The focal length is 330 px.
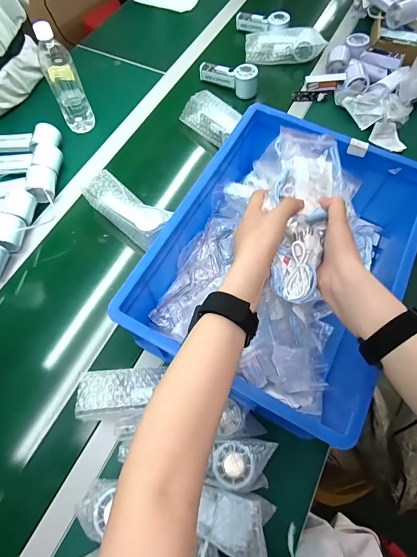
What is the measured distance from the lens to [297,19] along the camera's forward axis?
59.02 inches

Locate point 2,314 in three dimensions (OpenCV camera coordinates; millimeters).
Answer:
(-450, 79, 728)

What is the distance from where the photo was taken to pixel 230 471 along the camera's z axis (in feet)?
1.486

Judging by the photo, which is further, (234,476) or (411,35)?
(411,35)

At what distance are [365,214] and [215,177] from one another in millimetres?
337

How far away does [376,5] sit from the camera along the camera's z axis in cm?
87.6

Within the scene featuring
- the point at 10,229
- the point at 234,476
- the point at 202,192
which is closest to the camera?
the point at 234,476

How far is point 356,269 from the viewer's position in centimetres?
33.6

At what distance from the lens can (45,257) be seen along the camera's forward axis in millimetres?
718

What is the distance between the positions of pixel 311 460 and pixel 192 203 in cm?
43.2

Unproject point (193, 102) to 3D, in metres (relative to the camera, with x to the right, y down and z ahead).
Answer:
(-0.037, -0.417, 0.786)

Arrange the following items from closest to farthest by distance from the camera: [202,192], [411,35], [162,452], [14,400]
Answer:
[162,452], [202,192], [14,400], [411,35]

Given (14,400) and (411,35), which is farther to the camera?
(411,35)

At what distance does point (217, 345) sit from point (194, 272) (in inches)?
12.57

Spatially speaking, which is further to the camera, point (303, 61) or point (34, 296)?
point (303, 61)

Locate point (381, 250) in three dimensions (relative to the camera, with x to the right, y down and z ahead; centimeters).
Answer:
(32.9, -5.3, 63.1)

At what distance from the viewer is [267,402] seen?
407 mm

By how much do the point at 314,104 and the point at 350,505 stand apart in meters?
1.167

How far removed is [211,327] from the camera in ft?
0.974

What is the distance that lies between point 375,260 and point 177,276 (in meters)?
0.371

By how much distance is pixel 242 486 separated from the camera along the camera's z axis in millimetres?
446

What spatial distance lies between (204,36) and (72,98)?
0.450 meters

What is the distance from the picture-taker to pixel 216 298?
1.023ft
